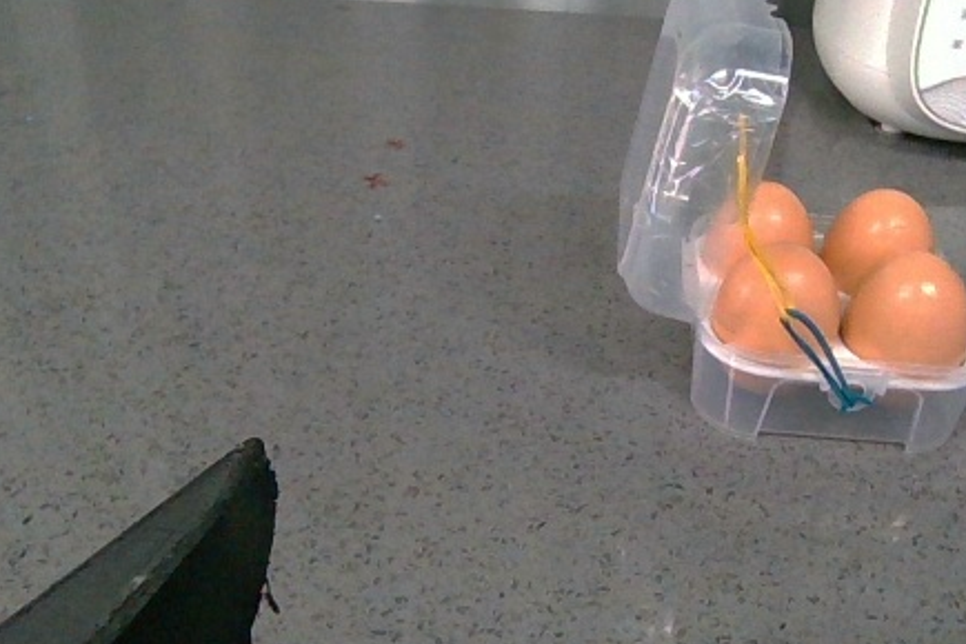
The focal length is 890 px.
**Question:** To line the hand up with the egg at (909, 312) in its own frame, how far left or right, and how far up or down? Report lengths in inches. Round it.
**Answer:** Shift 4 in right and 3 in down.

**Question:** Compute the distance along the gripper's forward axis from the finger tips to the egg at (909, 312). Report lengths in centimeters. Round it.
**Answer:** Around 17 cm to go.

